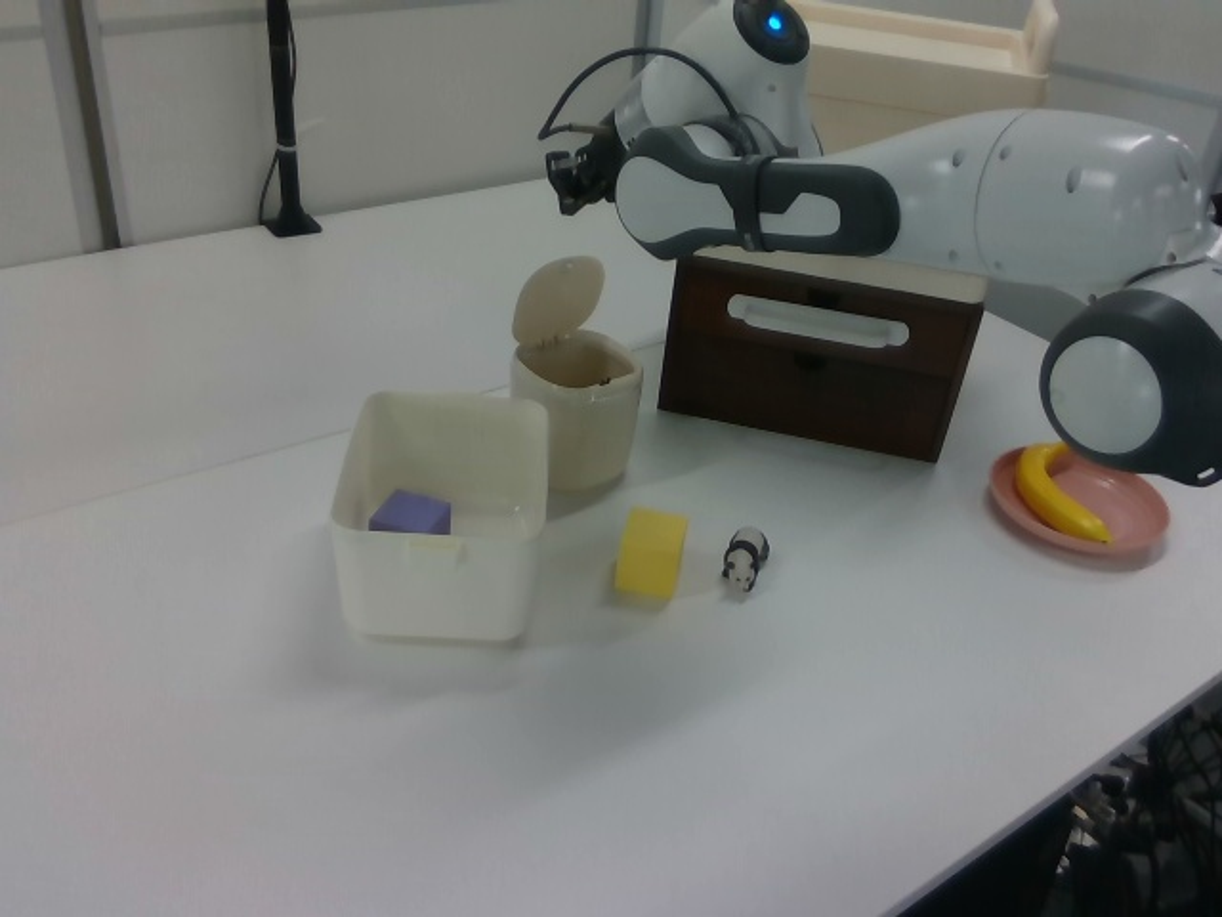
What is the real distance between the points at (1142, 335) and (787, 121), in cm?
38.0
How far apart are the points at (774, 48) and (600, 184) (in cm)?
26.8
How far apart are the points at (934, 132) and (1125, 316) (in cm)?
20.1
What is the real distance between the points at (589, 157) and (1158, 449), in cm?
61.6
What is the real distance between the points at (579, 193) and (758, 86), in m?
0.289
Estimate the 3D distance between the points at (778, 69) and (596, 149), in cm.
22.9
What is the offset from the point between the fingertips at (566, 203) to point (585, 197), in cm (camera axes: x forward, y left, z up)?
-4.3, -2.1, -0.4
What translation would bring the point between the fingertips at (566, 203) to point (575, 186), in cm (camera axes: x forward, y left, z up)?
-5.3, -1.1, 0.5
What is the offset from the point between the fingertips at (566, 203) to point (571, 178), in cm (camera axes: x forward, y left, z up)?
-5.5, -0.8, 1.2
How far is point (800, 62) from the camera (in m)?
0.899
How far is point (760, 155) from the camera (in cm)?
90.2
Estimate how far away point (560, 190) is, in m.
1.132
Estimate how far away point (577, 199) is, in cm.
116.3
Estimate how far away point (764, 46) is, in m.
0.883
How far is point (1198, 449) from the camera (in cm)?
62.2
